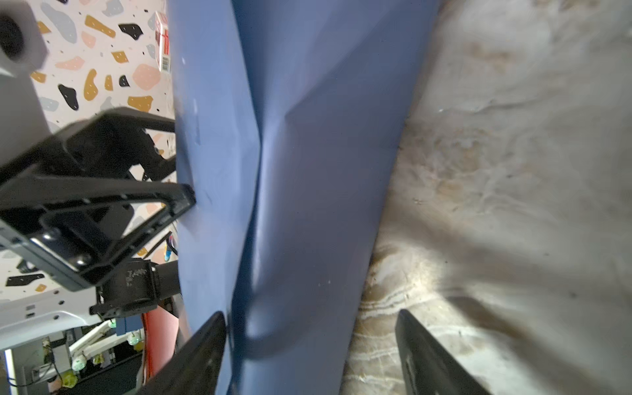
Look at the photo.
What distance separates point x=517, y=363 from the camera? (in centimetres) 9 cm, roughly.
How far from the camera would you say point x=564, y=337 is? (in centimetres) About 8 cm from the camera.
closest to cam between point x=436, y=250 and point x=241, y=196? It looks like point x=241, y=196 is nearer.
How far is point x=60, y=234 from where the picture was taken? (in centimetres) I'd estimate 12 cm.
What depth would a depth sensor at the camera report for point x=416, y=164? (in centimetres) 11 cm.
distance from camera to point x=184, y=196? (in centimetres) 13 cm, roughly.
